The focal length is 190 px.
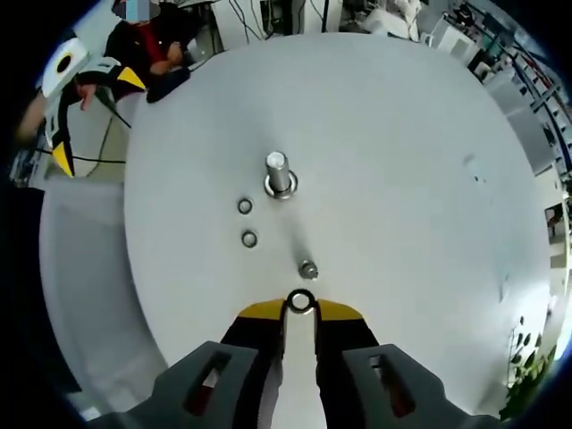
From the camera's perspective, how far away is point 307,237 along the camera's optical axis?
0.662ft

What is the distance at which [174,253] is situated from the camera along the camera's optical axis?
20.1cm

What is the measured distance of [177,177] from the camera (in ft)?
0.727

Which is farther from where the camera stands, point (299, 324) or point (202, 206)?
point (202, 206)

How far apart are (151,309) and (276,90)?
0.373 meters

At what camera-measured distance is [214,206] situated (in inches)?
8.32

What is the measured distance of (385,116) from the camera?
0.236 metres

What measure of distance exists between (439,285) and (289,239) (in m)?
0.209

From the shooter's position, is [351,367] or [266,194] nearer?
[351,367]

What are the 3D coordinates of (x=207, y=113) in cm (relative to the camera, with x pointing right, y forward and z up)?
(-13.3, 24.3, 16.6)

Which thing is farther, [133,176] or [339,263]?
[133,176]

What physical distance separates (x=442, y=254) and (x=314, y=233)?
18.2 centimetres

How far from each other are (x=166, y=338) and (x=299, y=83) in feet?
1.412

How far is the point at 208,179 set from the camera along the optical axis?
0.718 ft

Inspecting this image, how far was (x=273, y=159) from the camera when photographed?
149 mm

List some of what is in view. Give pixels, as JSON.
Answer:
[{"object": "small washer", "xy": [301, 301]}]

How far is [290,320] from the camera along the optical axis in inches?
7.24

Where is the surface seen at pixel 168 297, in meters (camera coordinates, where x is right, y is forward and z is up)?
(-0.159, 0.190, -0.099)
